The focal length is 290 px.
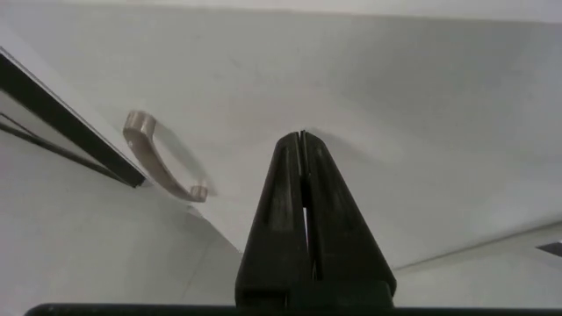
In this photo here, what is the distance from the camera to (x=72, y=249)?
1012 mm

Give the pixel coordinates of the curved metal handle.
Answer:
[162,167]

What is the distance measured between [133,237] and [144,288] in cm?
18.5

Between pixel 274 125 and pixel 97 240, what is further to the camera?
pixel 97 240

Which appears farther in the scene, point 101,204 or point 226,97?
point 101,204

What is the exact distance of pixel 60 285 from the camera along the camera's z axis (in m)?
0.955

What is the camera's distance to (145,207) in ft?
3.486

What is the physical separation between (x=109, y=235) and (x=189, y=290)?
0.370 meters

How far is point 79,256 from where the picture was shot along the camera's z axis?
3.272 ft

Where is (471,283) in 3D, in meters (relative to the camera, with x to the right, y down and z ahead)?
(0.593, 0.387, 0.855)

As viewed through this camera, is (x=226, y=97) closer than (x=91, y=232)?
Yes

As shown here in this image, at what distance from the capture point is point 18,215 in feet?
3.596

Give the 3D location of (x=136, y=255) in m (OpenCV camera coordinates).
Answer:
(-0.485, 0.345, 0.984)

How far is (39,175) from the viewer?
118.0cm

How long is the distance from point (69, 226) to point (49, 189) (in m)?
0.208

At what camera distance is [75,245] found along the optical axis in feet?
3.343

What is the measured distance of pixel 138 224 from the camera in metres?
1.041

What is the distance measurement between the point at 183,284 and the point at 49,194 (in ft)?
2.262
